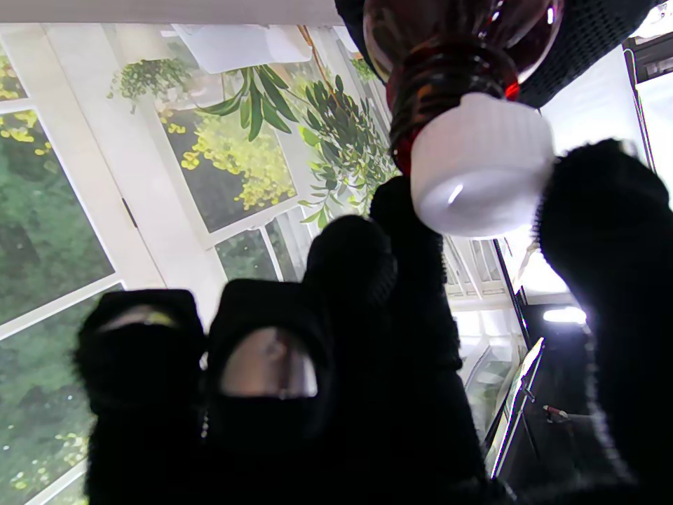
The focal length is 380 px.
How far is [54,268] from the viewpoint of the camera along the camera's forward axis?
39.3 cm

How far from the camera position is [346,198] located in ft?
2.594

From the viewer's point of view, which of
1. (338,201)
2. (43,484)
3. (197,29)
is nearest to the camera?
(43,484)

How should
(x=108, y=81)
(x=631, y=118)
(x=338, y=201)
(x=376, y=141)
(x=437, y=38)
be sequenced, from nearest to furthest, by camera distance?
(x=437, y=38), (x=108, y=81), (x=338, y=201), (x=376, y=141), (x=631, y=118)

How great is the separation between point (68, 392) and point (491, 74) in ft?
1.585

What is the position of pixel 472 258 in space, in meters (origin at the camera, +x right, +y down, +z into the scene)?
(0.416, 0.018, 1.218)

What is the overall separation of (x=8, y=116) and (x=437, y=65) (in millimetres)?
460

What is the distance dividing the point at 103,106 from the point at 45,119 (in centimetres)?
6.6

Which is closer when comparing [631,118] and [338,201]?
[338,201]

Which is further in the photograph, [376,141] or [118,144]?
[376,141]

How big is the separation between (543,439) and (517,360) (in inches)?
82.69

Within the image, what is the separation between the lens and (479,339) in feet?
4.001

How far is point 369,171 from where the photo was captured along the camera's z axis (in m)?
0.869

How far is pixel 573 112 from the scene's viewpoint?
11.010 feet

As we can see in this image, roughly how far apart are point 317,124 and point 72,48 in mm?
427

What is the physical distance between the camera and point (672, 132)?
125.25 inches

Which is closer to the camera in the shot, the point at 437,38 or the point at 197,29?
the point at 437,38

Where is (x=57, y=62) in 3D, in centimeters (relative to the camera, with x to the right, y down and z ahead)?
(-31.5, -21.5, 40.7)

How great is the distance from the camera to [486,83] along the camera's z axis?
0.108 metres

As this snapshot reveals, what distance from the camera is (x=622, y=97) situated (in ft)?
11.012

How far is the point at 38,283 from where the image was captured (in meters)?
0.381

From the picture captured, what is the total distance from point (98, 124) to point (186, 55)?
6.73 inches

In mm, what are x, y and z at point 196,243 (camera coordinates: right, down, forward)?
(-196, -13, 523)
